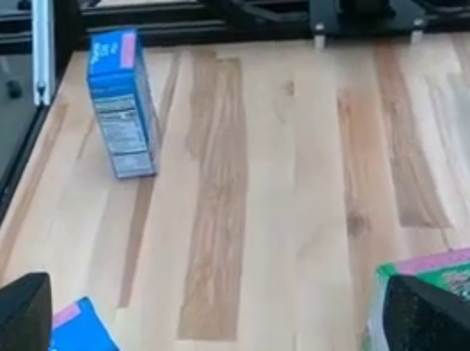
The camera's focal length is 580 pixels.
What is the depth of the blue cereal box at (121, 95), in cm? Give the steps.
True size ≈ 13.8 cm
Edges: (107, 32), (139, 176)
Size in pixels = sqrt((139 - 107)^2 + (176 - 32)^2) = 148 px
Distance = focal length * true size / size in pixels = 580 * 13.8 / 148 = 54.1 cm
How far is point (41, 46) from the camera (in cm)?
68.5
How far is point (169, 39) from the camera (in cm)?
72.4
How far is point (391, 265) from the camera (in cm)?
32.5
